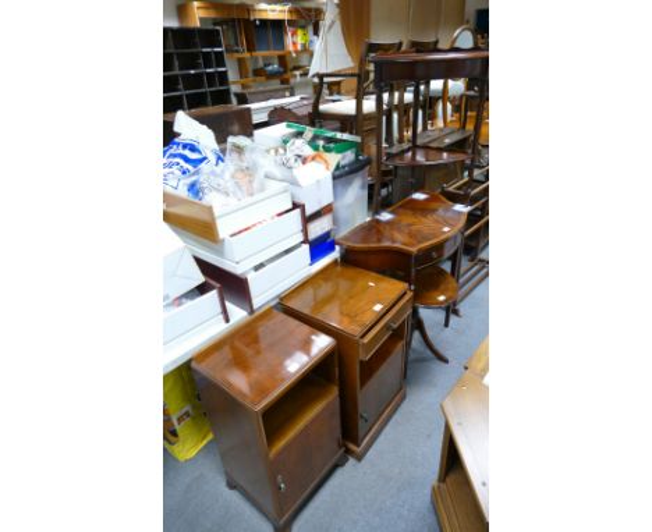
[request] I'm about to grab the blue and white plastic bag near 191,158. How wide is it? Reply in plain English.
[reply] Approximately 0.29 m.
